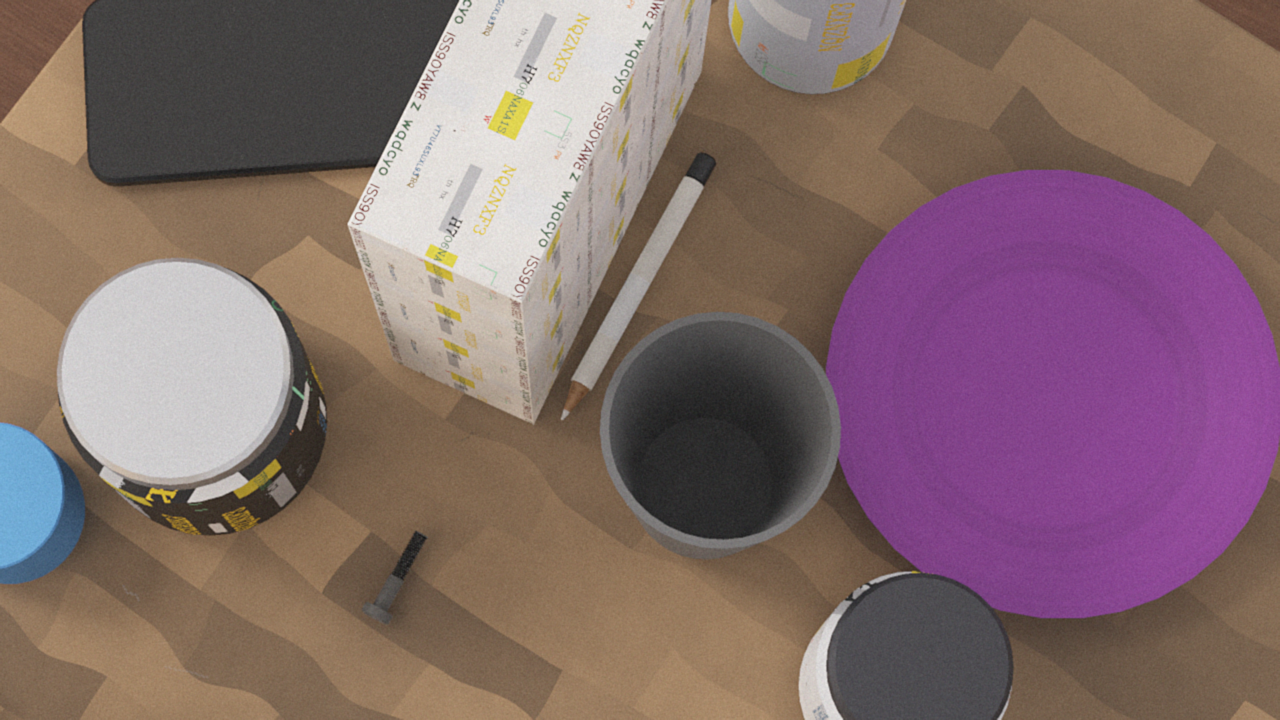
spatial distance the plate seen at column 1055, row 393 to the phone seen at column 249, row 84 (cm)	33
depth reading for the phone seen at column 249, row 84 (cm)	98
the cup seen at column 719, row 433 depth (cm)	96
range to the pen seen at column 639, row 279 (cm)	97
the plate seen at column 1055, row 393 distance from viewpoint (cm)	97
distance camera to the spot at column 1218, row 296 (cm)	97
